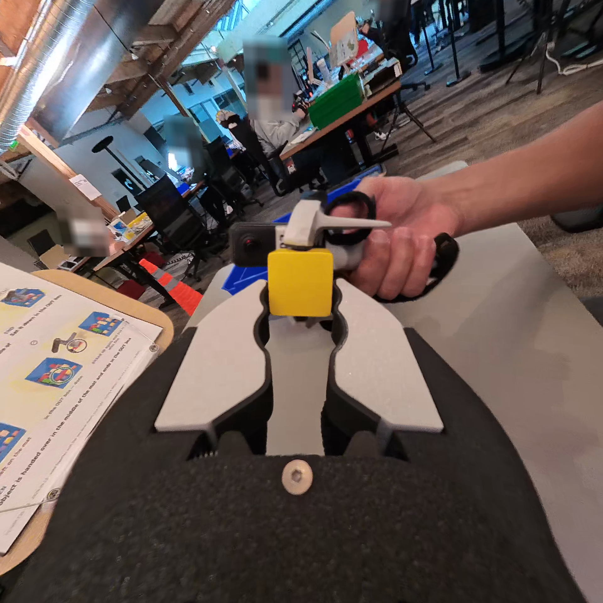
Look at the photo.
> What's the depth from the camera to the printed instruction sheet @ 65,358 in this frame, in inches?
14.0
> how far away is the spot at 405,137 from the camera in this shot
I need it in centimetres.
266.5
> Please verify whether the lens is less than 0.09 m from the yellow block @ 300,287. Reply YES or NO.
NO
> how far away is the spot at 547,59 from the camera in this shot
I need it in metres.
2.148
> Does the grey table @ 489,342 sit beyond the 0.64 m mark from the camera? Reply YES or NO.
NO
